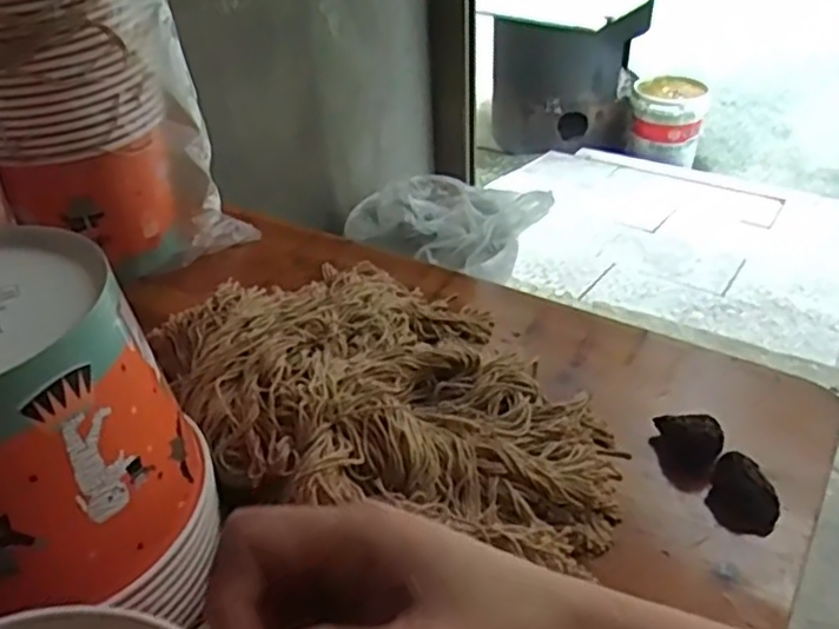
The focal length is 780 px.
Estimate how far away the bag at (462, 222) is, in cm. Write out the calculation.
Endpoints: (352, 210), (517, 255)
Real size ~ 29.6 cm
Size in pixels = sqrt((517 - 352)**2 + (255 - 210)**2) = 171 px
Depth = focal length * real size / size in pixels = 780 * 29.6 / 171 = 135.0 cm
